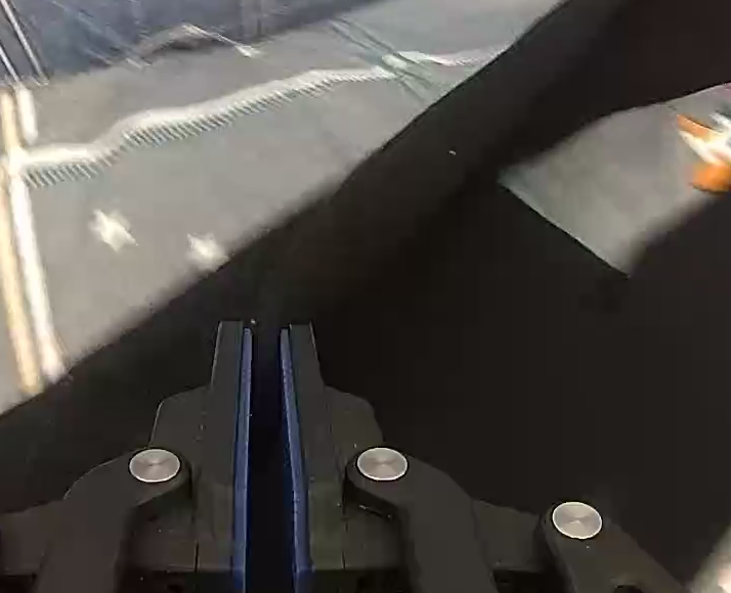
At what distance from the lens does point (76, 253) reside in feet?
0.758

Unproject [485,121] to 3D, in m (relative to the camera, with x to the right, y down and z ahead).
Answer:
(0.032, -0.044, 0.157)

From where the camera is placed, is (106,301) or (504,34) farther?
(504,34)

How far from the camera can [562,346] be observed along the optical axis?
8.49 inches

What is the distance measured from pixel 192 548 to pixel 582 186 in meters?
0.258

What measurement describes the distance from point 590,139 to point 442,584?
28.5 cm

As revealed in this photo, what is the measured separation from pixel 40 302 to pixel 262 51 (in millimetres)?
211

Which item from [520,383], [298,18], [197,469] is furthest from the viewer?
[298,18]

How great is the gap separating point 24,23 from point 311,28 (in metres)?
0.181

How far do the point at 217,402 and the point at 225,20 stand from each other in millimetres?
317

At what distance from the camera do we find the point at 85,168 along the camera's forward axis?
0.258 metres

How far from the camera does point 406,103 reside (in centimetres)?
31.4

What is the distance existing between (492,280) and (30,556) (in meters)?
0.193

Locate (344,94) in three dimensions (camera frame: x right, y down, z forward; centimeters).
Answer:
(-1.0, -10.4, 31.6)

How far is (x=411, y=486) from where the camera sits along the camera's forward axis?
7.8cm

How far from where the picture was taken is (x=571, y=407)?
20.0cm

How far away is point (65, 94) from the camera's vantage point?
285 millimetres

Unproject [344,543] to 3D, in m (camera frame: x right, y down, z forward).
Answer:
(-0.002, 0.030, 0.072)

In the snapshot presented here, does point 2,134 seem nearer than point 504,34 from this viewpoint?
Yes

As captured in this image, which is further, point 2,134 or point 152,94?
point 152,94

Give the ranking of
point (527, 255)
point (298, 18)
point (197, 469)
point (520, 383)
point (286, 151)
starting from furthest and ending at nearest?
1. point (298, 18)
2. point (286, 151)
3. point (527, 255)
4. point (520, 383)
5. point (197, 469)

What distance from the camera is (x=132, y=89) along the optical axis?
297mm

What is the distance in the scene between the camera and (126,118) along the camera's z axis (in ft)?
0.924
